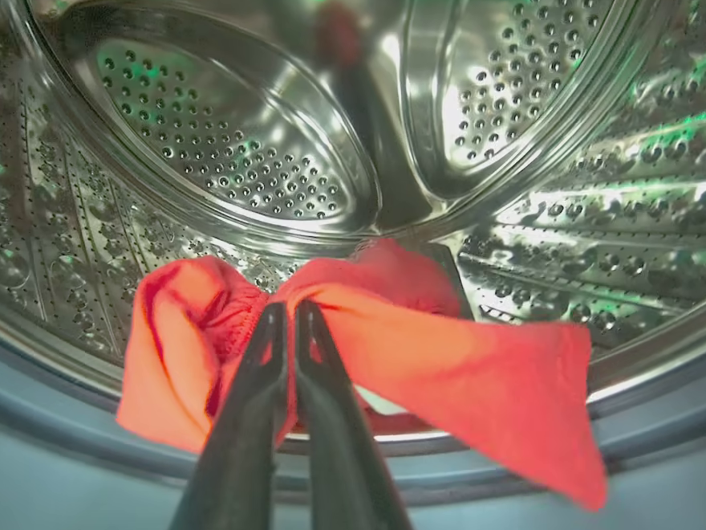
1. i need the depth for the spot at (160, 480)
Approximately 7.1 in
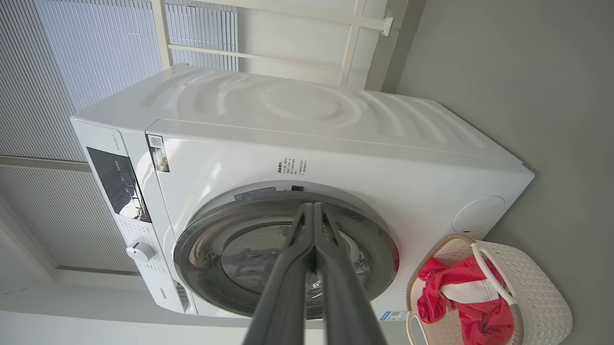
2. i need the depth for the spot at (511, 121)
Approximately 19.5 in
